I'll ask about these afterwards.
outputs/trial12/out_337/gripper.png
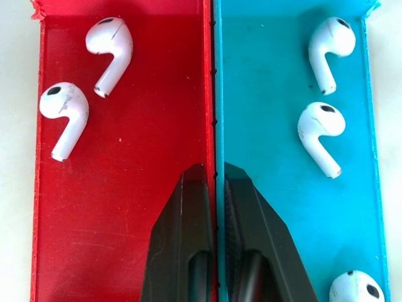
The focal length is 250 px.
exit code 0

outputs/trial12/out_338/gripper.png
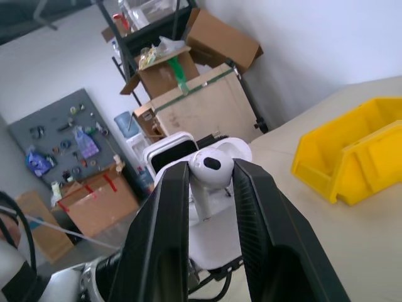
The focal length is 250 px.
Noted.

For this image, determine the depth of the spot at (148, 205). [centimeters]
Around 6.9 centimetres

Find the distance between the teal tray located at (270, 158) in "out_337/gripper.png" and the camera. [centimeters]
Around 14.1 centimetres

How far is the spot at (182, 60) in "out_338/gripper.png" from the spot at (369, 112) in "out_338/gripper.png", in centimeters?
Around 85.2 centimetres

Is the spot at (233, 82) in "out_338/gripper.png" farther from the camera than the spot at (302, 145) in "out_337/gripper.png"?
Yes

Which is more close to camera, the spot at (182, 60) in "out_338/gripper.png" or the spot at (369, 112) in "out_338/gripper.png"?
The spot at (369, 112) in "out_338/gripper.png"

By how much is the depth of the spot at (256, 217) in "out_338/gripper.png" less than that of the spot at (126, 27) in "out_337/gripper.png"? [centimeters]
7.7 centimetres

